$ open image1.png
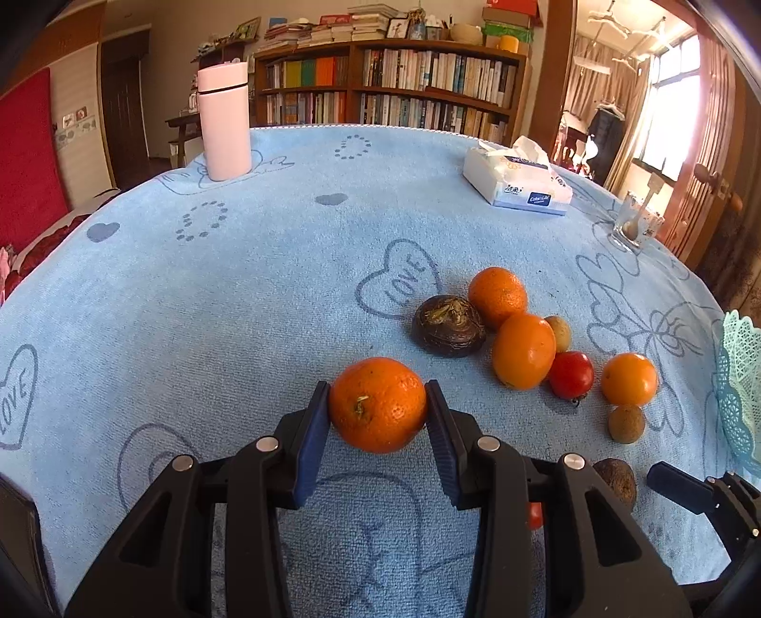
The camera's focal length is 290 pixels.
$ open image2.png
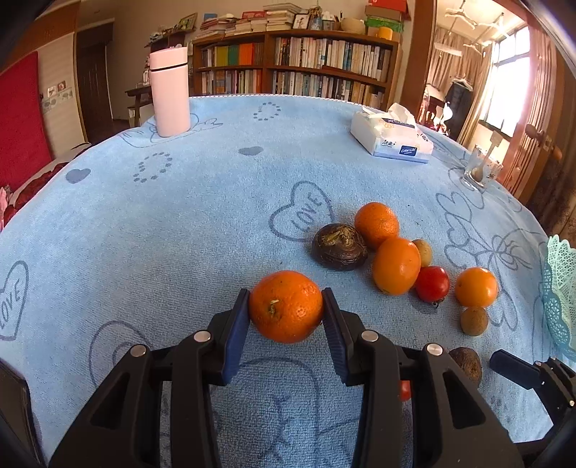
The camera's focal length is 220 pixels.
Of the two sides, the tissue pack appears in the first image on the right.
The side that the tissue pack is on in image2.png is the right.
